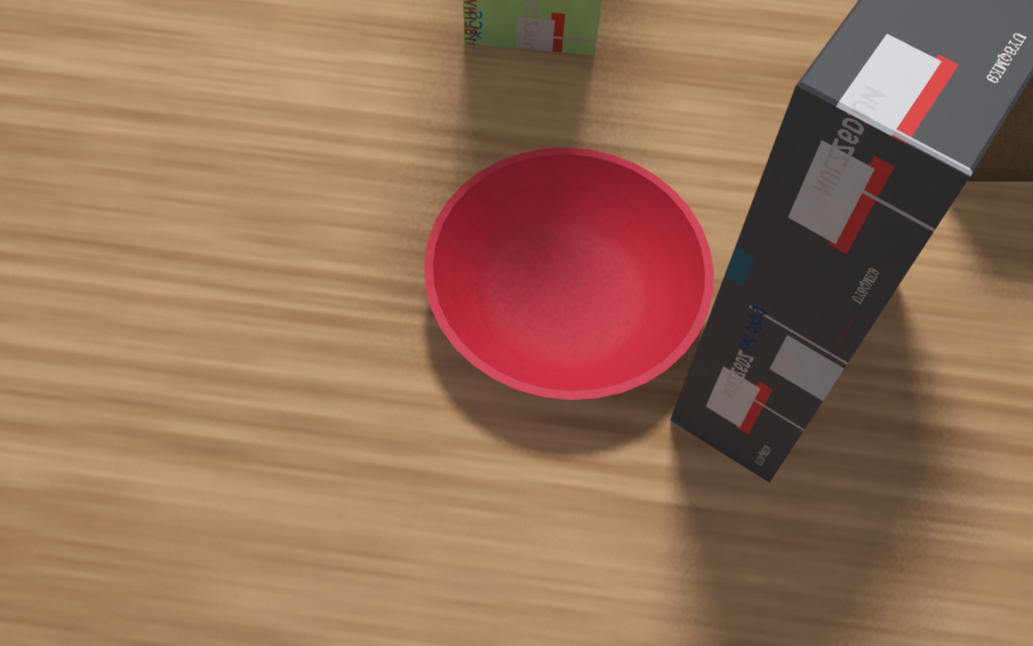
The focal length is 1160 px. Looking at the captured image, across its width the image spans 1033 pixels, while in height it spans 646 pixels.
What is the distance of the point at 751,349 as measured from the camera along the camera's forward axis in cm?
32.5

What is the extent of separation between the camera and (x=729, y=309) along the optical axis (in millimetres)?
316

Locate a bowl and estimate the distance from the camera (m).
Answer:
[568, 273], 0.414 m

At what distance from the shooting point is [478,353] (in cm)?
38.3

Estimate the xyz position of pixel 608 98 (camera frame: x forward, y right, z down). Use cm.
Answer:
(45.6, 3.6, -8.8)

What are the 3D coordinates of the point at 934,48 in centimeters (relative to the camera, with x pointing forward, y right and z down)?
(24.0, 8.6, -5.7)

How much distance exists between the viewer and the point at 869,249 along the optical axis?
0.261m

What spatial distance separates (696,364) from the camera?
0.351 meters

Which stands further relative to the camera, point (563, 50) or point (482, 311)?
point (563, 50)

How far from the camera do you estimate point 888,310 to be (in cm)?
41.6

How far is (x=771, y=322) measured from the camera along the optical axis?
1.013ft

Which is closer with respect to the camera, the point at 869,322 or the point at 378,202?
the point at 869,322

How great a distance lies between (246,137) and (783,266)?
9.32 inches

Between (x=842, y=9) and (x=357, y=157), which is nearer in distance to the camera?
(x=357, y=157)

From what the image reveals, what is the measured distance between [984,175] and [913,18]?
0.711 feet

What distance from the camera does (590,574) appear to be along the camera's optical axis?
36.9cm

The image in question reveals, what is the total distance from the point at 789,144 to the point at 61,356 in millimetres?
266

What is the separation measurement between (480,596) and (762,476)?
100mm
